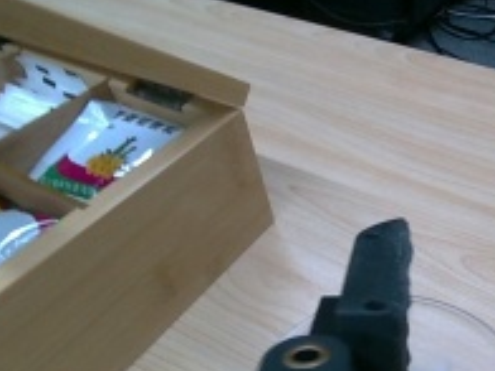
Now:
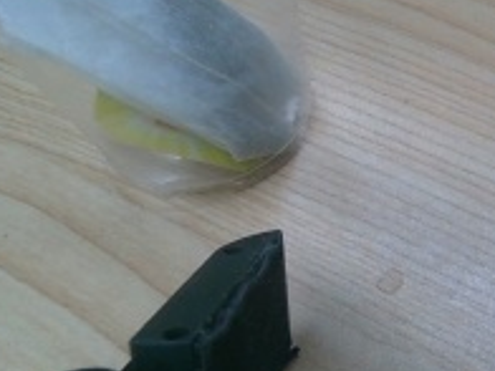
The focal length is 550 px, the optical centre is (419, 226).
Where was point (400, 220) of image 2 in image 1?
out of view
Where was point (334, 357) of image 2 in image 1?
out of view
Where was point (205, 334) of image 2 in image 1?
on the gripper
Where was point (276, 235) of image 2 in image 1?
on the gripper
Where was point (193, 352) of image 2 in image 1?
on the gripper
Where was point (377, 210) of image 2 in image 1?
out of view
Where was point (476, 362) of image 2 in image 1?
out of view
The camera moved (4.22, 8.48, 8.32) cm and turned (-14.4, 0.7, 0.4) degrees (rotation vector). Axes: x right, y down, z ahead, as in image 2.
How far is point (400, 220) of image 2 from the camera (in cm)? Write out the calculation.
Same point in image 1: out of view, so can't triangulate
Estimated depth ≈ 12.0 cm
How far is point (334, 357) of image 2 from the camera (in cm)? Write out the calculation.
Same point in image 1: out of view, so can't triangulate
Estimated depth ≈ 10.5 cm
